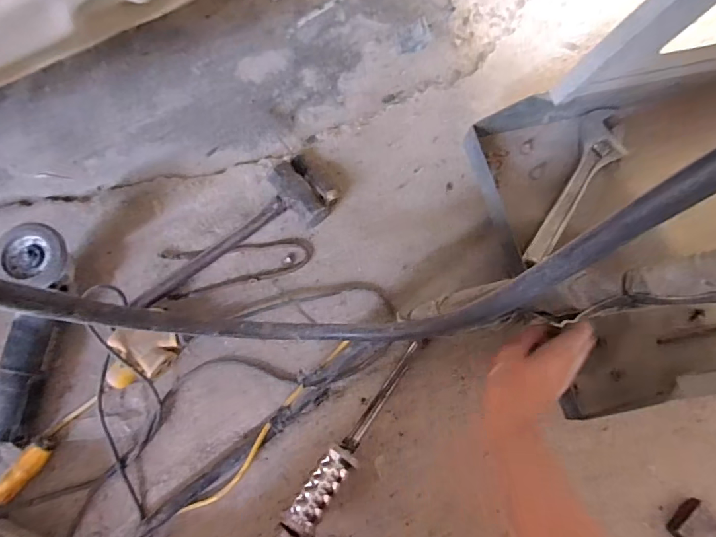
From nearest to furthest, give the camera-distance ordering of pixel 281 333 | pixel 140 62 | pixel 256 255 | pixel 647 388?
pixel 281 333
pixel 647 388
pixel 256 255
pixel 140 62

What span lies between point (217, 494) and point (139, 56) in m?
0.73

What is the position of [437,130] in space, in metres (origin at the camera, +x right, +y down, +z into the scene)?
(0.131, -0.229, 0.749)

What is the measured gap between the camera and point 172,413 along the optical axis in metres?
0.59

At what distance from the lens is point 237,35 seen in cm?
79.2

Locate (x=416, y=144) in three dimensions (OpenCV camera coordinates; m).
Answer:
(0.096, -0.202, 0.739)

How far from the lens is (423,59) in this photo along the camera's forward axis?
79.9cm

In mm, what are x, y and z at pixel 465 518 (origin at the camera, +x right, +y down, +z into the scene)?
(141, 333, 562)

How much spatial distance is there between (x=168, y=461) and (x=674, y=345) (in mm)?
683

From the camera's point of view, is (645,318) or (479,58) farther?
(479,58)

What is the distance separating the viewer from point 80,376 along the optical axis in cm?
60.1

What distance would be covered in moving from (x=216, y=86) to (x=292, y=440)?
23.68 inches

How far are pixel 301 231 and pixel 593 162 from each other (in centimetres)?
42.9

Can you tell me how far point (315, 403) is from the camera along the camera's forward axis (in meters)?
0.60

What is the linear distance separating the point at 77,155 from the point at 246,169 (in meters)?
0.29

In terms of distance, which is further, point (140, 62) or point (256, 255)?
point (140, 62)

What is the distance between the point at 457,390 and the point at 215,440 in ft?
1.14

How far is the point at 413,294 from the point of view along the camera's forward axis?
65.5cm

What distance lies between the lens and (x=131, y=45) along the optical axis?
77.8cm

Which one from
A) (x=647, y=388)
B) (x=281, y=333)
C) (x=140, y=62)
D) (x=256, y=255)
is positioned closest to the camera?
(x=281, y=333)

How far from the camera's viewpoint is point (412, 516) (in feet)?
1.85

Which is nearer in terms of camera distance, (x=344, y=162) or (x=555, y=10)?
(x=344, y=162)

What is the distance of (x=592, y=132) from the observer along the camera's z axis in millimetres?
647
